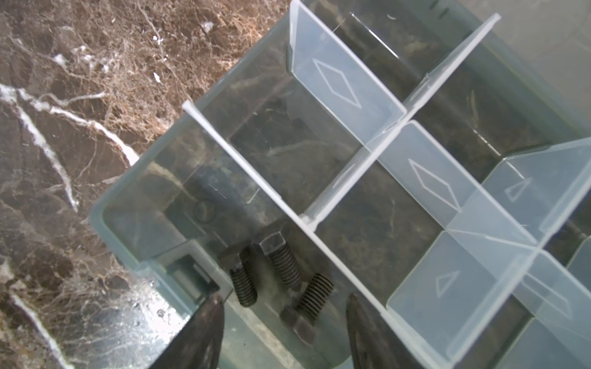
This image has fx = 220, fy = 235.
Looking at this photo, what's the depth of point (233, 177)? 14.6 centimeters
Camera distance of point (183, 257)? 12.3 centimeters
depth of point (244, 306) 13.6 centimeters
